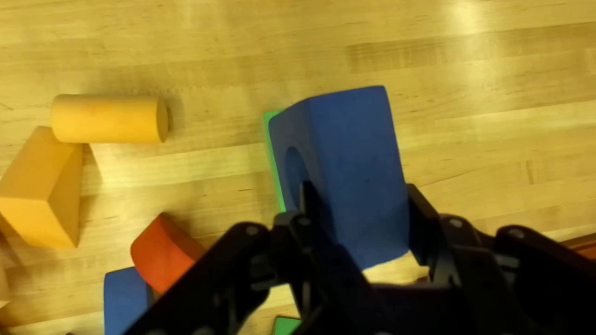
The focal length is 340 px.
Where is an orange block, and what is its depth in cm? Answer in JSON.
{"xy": [40, 183], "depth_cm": 25.0}
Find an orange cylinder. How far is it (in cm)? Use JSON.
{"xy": [94, 119], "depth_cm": 25.3}
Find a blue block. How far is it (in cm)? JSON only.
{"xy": [332, 133], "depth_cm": 14.1}
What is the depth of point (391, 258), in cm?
14.7
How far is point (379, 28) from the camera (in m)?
0.317
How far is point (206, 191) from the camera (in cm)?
30.7
